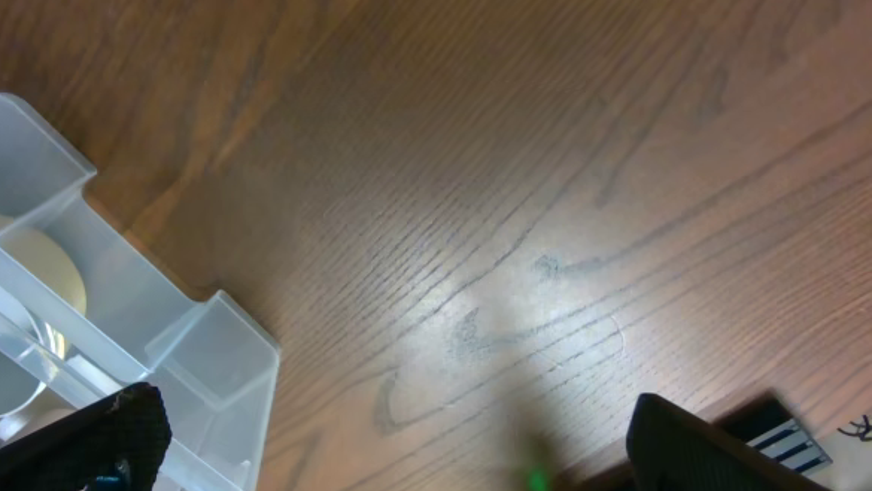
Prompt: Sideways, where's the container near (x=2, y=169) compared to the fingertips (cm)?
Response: Left 23.4cm

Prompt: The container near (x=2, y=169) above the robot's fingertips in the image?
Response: Yes

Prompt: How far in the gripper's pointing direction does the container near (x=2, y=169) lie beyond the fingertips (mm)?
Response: 207mm

